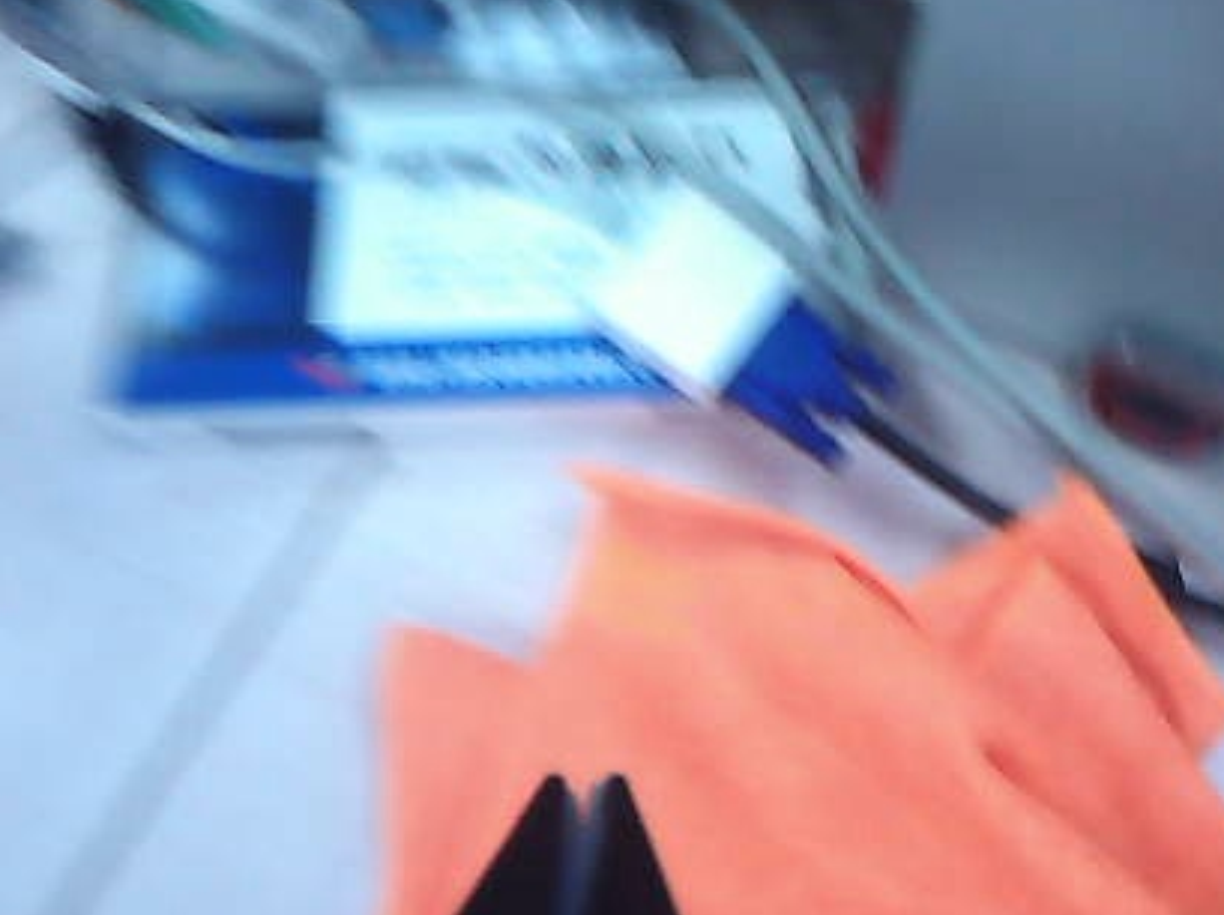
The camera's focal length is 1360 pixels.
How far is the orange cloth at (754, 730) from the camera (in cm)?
31.2
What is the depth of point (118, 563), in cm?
35.6
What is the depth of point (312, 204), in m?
0.38
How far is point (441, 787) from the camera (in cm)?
31.8
